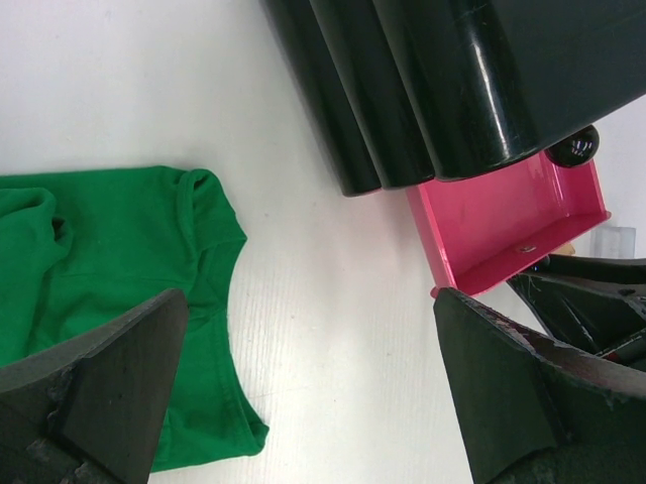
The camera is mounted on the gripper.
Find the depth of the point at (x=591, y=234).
0.510 m
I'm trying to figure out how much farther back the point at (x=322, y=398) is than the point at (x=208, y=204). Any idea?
0.053 m
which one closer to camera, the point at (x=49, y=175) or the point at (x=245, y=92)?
the point at (x=49, y=175)
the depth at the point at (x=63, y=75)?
0.288 m
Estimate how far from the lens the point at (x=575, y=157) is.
0.270 m
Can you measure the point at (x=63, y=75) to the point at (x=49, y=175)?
0.070 m
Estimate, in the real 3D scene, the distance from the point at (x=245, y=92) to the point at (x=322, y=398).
0.260 m
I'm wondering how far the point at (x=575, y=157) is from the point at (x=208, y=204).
0.246 m
